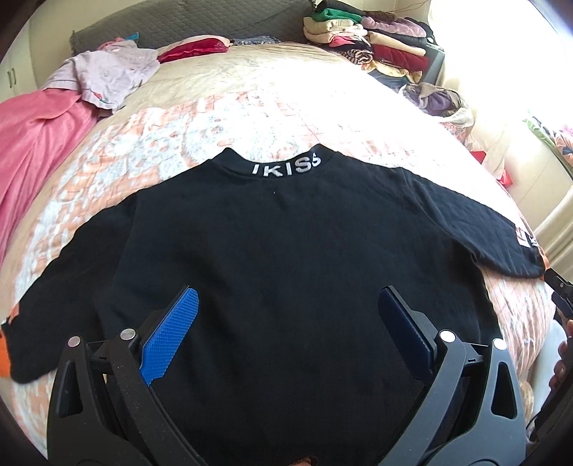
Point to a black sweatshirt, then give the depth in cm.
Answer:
[287,251], 20.4 cm

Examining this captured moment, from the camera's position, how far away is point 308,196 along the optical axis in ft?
0.811

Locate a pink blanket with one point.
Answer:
[32, 143]

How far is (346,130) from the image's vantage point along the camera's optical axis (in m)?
0.376

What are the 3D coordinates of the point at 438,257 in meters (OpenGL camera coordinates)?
(0.172, -0.033, -0.205)

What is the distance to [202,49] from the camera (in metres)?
0.922

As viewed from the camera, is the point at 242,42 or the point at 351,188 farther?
the point at 242,42

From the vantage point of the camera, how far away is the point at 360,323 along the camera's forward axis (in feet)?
0.545

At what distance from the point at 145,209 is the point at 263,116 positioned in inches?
11.15

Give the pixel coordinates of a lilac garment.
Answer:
(107, 75)

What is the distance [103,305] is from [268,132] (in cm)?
33.9

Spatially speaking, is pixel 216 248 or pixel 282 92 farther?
pixel 282 92

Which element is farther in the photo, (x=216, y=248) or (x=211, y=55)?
(x=211, y=55)

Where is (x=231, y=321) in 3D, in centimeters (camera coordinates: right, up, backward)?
(-4.3, -7.4, -16.1)

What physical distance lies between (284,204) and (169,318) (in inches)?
6.99

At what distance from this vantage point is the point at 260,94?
18.09 inches

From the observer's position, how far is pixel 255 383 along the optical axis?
0.429 ft

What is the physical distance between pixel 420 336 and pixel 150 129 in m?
0.500

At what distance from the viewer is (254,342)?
0.498 ft

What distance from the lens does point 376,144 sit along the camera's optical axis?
352mm
